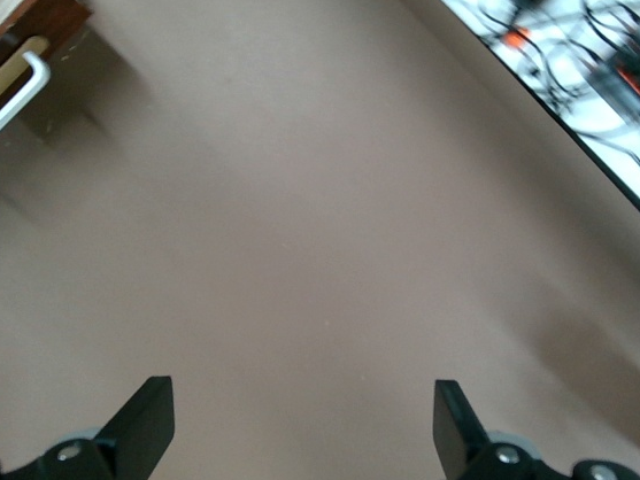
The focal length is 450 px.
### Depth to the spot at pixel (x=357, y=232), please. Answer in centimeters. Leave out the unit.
64.9

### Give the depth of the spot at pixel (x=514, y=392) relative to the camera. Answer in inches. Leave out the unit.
25.8

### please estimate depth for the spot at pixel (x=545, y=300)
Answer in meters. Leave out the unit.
0.647

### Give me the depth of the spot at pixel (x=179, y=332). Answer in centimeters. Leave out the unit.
66.4

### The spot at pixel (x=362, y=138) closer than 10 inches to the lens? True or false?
false

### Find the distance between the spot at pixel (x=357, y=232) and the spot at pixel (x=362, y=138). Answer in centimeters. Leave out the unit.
13.7

